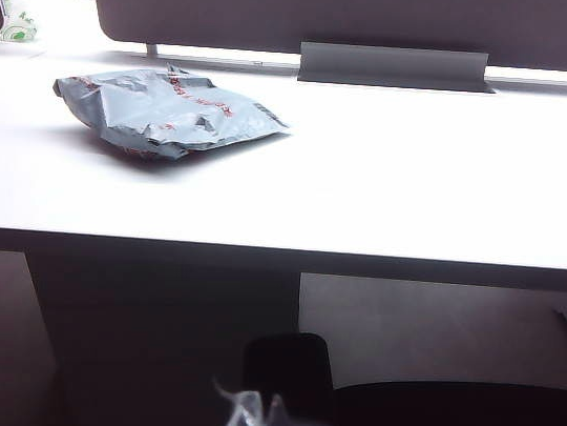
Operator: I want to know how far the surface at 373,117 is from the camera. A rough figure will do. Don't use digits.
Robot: Seventy-nine centimetres.
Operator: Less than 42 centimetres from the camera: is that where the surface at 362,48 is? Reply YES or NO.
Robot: NO.
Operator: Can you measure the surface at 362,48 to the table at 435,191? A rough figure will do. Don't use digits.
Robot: Fifty-four centimetres.
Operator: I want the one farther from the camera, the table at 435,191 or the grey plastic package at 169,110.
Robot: The grey plastic package.
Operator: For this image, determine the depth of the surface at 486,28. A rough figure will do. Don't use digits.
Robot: One hundred one centimetres.
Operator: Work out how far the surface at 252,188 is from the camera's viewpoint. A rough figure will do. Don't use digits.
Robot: Fifty-four centimetres.
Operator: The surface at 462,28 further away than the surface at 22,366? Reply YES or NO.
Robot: NO.
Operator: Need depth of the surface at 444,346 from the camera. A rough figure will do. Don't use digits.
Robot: One hundred forty-four centimetres.
